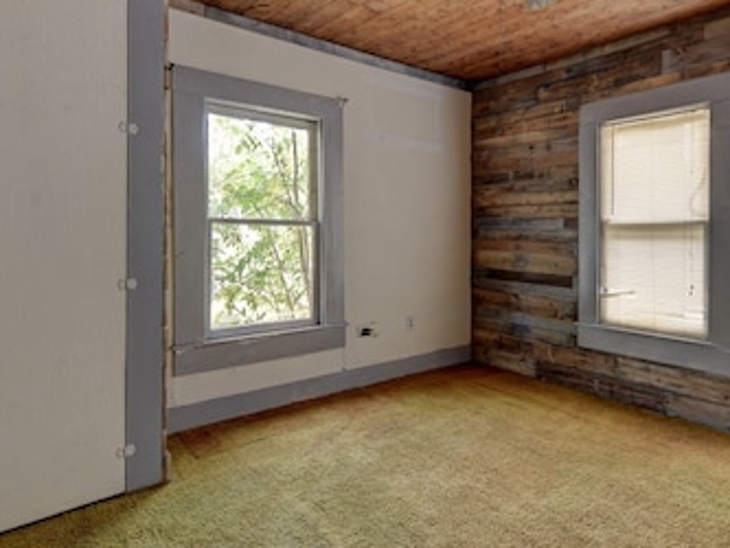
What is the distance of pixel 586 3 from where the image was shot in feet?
9.19

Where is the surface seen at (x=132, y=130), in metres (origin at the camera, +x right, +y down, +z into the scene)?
(-0.98, -0.64, 2.51)

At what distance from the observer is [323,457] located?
9.43 ft

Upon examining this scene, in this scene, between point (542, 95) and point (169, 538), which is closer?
point (169, 538)

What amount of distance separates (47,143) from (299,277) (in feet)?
5.81

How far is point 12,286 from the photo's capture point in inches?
90.5

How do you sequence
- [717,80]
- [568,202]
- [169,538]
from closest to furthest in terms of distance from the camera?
[169,538], [717,80], [568,202]

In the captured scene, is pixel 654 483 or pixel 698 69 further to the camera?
pixel 698 69

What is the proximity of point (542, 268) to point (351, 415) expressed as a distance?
5.83 ft

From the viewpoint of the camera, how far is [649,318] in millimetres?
3245

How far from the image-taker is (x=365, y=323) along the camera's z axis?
403 cm

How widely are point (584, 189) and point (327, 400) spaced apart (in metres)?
2.32

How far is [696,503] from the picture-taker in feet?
7.11

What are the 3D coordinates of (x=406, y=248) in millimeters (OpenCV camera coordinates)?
(376, -211, 4214)

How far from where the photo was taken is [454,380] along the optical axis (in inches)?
161

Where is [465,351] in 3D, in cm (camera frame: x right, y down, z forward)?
(93, 67, 460)

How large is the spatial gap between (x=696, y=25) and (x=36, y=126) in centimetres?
342

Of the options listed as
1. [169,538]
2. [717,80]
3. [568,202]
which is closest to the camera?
[169,538]

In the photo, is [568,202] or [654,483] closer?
[654,483]

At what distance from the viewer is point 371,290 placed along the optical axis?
4059 millimetres

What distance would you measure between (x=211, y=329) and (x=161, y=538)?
1392mm

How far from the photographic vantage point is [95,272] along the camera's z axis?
2469mm

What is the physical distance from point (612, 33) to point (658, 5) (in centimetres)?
46
